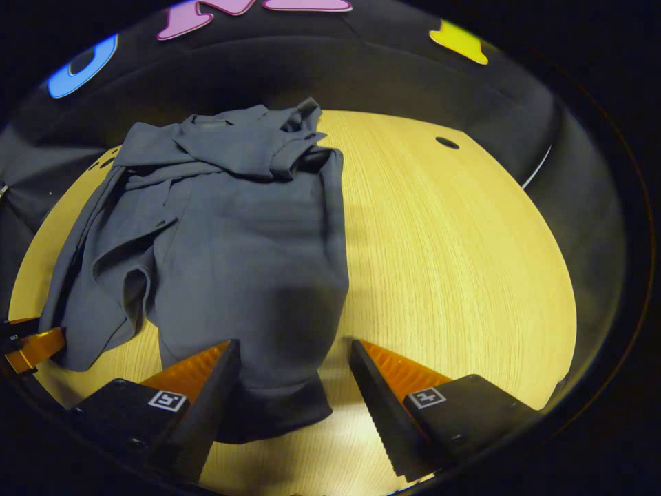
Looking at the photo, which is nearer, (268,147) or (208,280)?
(208,280)

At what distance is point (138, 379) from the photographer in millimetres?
101

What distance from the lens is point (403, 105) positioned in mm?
418

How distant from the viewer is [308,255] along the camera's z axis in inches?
7.44

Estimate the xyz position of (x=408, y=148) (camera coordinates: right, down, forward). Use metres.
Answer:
(0.149, -0.201, 0.346)

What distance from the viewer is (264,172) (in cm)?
22.8

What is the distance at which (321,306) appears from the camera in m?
0.161

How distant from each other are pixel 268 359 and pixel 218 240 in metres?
0.128

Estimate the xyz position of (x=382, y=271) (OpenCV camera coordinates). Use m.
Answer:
(0.047, 0.024, 0.193)

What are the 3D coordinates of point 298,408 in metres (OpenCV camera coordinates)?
(-0.016, 0.124, 0.112)

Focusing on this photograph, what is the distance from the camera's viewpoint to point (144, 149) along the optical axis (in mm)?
227

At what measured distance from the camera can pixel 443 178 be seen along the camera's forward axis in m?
0.295

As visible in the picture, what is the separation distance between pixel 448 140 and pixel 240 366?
57.7 centimetres

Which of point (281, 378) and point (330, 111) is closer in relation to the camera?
point (281, 378)

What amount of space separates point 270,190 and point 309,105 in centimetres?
14.7

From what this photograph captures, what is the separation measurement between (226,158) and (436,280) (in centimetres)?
28.5

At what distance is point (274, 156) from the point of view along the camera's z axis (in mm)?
222

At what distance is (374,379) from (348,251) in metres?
0.133

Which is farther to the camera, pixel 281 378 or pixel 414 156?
pixel 414 156

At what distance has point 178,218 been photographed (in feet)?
0.640

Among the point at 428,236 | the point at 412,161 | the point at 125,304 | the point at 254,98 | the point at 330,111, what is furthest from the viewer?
the point at 330,111

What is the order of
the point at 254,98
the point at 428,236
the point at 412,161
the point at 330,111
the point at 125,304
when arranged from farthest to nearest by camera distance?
the point at 330,111 > the point at 254,98 > the point at 412,161 > the point at 428,236 > the point at 125,304

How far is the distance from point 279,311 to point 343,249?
8.0 cm
